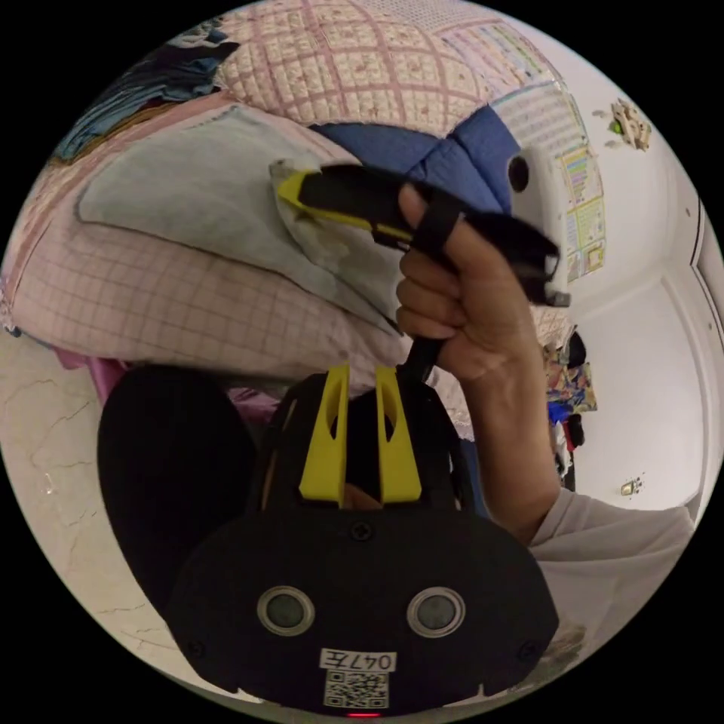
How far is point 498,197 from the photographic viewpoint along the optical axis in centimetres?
86.7
